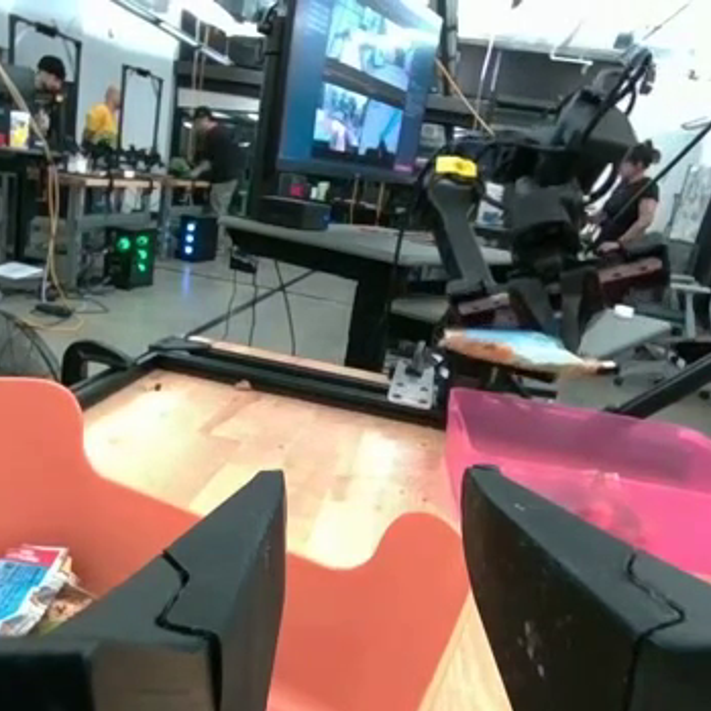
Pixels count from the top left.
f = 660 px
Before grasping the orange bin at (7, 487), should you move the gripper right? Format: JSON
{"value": false}

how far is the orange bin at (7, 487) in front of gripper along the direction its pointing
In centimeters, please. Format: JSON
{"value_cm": 22.5}

